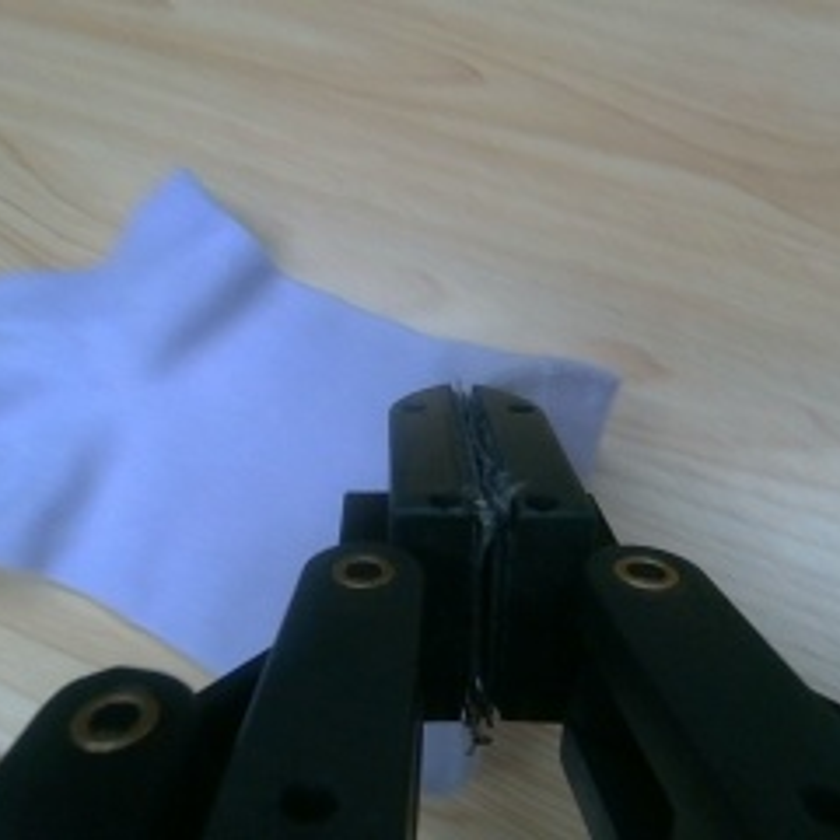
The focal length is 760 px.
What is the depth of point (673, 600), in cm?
6.8
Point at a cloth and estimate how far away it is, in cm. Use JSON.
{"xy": [134, 425], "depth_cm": 16.8}
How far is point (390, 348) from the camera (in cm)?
16.8
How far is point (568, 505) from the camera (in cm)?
7.7
